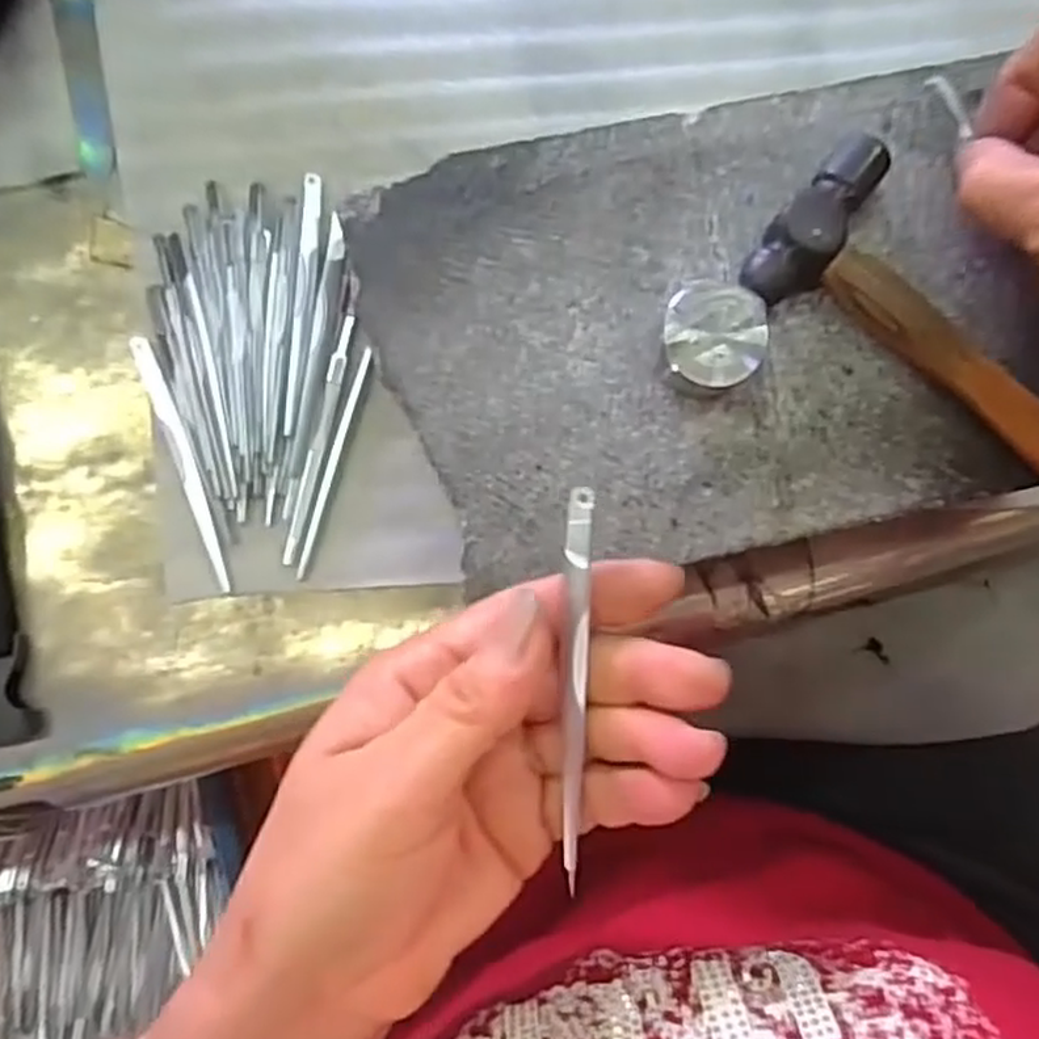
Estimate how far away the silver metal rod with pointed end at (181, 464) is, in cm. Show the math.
Opposite edges: (135, 336), (231, 589)
True span ≈ 10.5 cm
Span in pixels = √((231 − 135)² + (589 − 336)²) = 271 px
Focal length ≈ 880 px
Distance from the camera = focal length × true span ÷ span in pixels = 880 × 10.5 ÷ 271 = 34.1 cm
